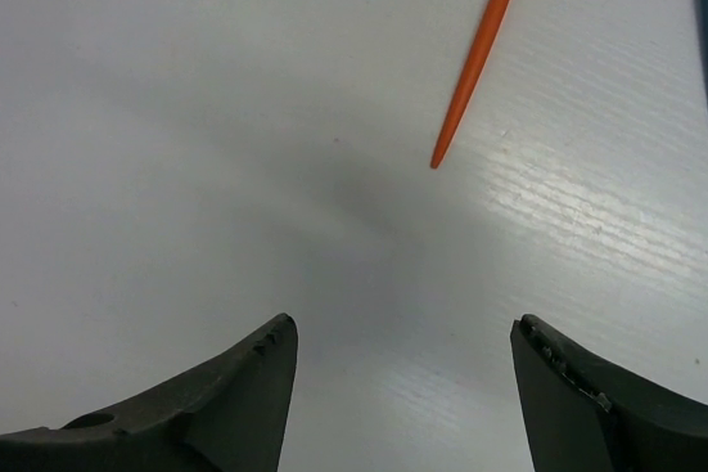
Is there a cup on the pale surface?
No, there's no cup in view.

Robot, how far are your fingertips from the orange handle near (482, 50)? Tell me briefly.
About 14.1 cm from the orange handle near (482, 50).

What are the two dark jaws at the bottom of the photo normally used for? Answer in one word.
Grasping

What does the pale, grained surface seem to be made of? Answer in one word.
Wood

